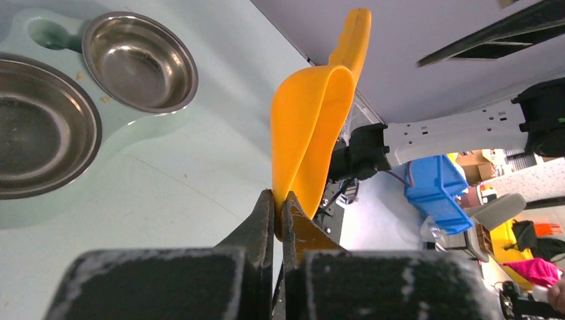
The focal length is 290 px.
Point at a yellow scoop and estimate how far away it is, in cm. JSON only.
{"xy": [312, 100], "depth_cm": 15.4}
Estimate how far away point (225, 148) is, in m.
0.46
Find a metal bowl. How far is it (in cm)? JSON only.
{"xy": [138, 58], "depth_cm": 38.4}
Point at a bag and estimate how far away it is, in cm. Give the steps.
Location: (522, 227)
Endpoints: (520, 251), (521, 221)
Size in the image = sqrt((521 - 520)**2 + (251 - 221)**2) = 30 px
Actual size ~ 34.4 cm
Depth = focal length * actual size / size in the image = 290 * 34.4 / 30 = 332.5 cm
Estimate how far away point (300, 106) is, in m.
0.15
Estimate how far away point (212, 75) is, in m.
0.48
